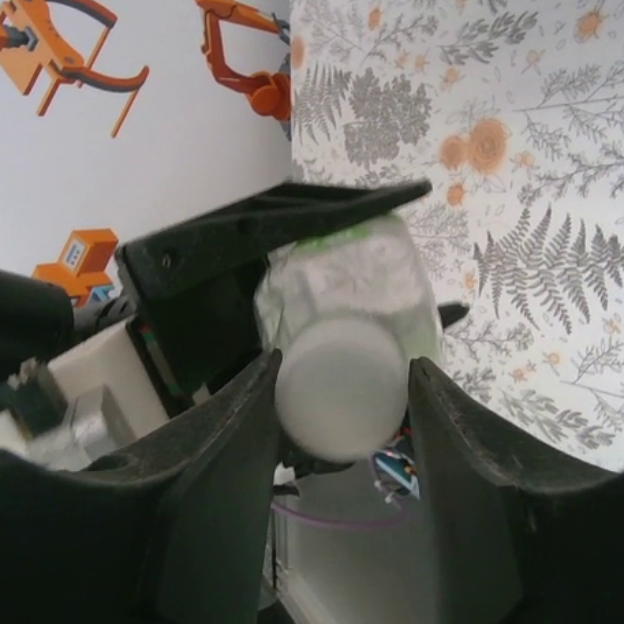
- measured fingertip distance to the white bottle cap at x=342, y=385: 2 cm
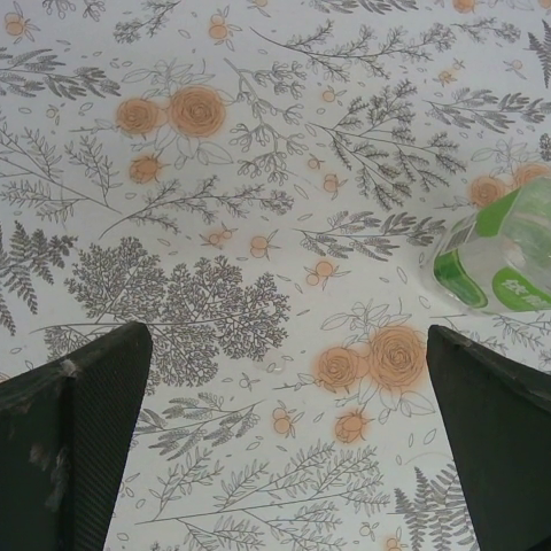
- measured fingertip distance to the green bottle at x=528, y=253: 14 cm
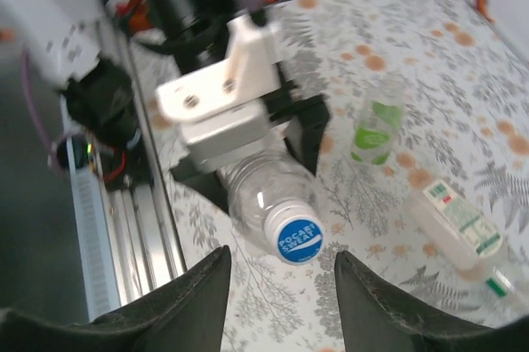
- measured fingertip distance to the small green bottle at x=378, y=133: 37 cm
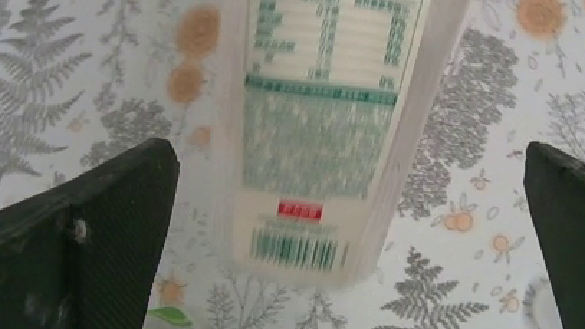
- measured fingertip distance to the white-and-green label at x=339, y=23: 4 cm
